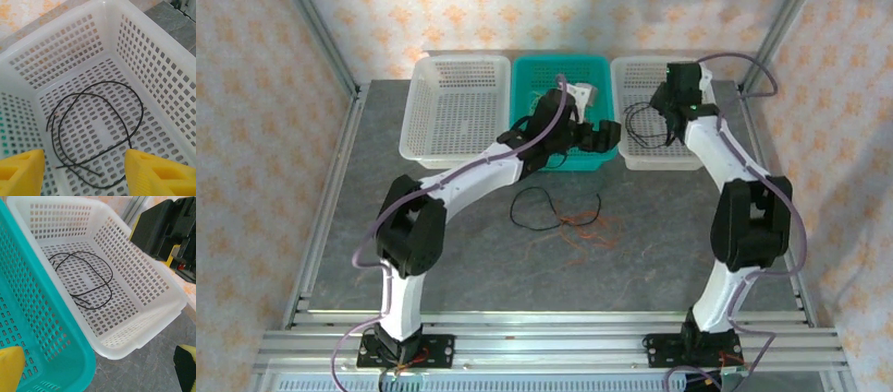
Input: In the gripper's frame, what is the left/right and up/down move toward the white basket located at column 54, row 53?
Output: 5.5cm left, 1.5cm up
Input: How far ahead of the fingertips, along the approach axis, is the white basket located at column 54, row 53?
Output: approximately 22.9cm
